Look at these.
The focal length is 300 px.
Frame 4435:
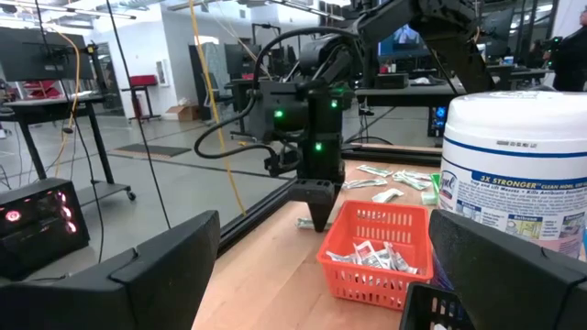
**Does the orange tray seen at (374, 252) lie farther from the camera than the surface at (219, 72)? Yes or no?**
No.

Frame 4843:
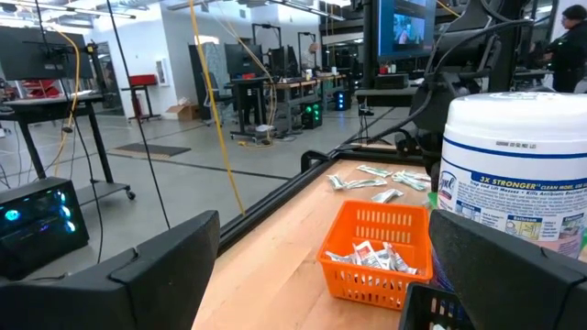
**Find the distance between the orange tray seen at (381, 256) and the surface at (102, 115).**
623.2 cm.

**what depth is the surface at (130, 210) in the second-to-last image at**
228.1 cm.

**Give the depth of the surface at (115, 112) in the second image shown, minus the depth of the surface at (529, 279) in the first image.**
515.8 cm.

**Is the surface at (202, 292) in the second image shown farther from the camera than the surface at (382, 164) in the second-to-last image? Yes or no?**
No.

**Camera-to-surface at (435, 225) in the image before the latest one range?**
10.4 cm.

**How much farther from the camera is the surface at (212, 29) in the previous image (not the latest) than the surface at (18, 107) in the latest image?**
298.1 cm.

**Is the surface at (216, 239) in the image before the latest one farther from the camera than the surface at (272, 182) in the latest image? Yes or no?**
No.

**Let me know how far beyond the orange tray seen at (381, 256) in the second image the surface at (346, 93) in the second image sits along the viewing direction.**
468.2 cm.

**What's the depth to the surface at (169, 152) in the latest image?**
362.6 cm.

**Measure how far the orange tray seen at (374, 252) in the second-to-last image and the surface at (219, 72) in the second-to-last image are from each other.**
428.7 cm.

